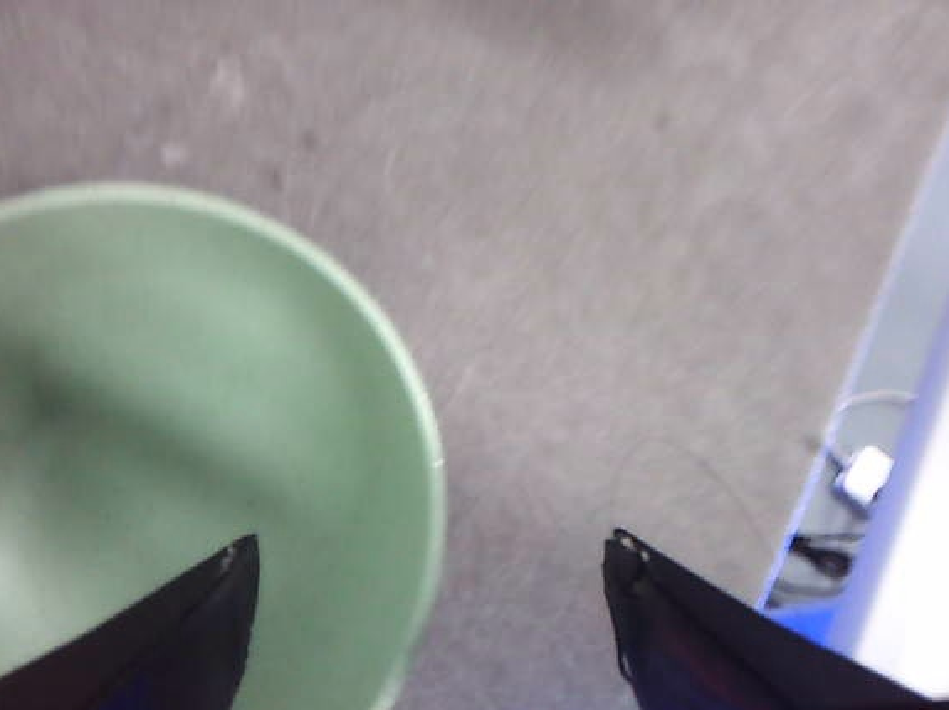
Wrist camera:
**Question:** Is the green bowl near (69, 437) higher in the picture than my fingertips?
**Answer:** Yes.

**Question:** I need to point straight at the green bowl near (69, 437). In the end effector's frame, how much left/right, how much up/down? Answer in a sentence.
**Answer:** To line the gripper up with the green bowl near (69, 437) in its own frame, it should move 11.6 cm to the left and 2.4 cm down.

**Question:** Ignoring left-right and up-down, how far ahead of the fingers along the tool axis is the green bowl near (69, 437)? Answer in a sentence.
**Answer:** In the gripper's forward direction, the gap from the tips to the green bowl near (69, 437) measures 11.0 cm.

